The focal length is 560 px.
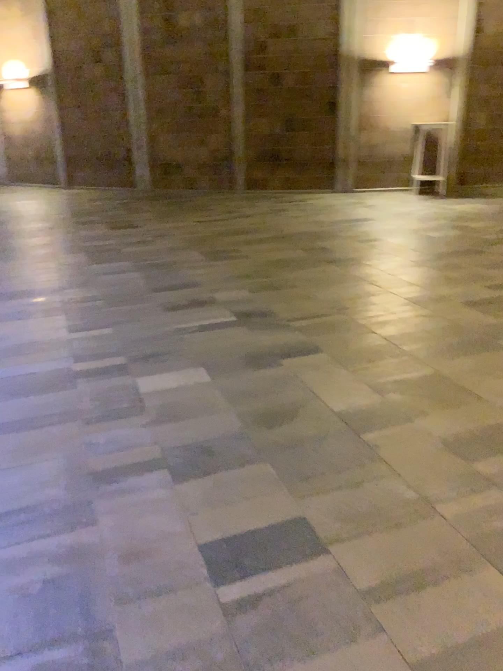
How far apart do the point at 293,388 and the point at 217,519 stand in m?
1.09

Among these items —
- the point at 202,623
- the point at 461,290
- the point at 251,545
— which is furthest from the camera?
the point at 461,290

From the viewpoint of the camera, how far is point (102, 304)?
170 inches

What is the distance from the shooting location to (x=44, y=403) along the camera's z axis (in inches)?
111

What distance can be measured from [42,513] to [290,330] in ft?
6.90

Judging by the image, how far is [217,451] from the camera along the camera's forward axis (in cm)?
242

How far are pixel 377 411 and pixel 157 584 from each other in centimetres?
140

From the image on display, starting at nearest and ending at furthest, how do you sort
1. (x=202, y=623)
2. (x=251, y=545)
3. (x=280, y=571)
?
(x=202, y=623) → (x=280, y=571) → (x=251, y=545)

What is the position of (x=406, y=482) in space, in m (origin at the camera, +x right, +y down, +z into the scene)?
(0.61, 0.60, 2.18)

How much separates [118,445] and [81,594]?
83 centimetres

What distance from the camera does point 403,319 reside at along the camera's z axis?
3.90m

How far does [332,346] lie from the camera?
11.4 feet

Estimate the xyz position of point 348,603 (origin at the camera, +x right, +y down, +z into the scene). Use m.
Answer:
(0.29, 0.81, 1.64)

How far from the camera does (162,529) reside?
6.41 ft

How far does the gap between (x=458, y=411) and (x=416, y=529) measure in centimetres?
93

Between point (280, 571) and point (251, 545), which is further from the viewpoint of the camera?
point (251, 545)

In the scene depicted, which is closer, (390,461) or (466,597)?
(466,597)

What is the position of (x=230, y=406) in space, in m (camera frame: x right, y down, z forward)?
(-0.10, 0.39, 2.79)

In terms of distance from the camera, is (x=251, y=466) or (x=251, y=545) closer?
(x=251, y=545)

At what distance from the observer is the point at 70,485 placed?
220 centimetres

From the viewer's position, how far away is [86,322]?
394 cm

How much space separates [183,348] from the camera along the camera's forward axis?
3.49 meters

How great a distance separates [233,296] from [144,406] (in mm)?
1831
